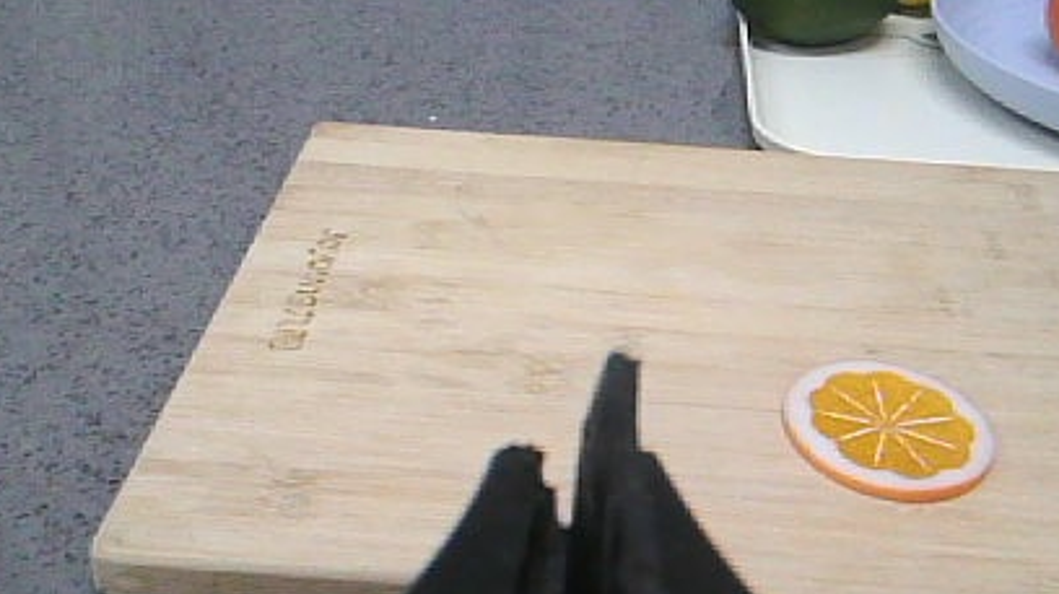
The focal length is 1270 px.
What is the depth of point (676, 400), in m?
0.371
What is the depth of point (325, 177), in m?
0.471
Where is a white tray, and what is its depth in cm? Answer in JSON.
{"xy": [878, 99], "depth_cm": 59.1}
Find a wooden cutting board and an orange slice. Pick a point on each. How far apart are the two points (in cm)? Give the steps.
Wooden cutting board: at (434, 294), depth ≈ 41.1 cm
Orange slice: at (878, 426), depth ≈ 35.9 cm
Offset in the image plane ≈ 13.6 cm
Depth offset = 41.1 - 35.9 = 5.2 cm
Distance = sqrt(offset in the image plane^2 + depth offset^2) = sqrt(13.6^2 + 5.2^2) = 14.6 cm
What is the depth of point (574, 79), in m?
0.600
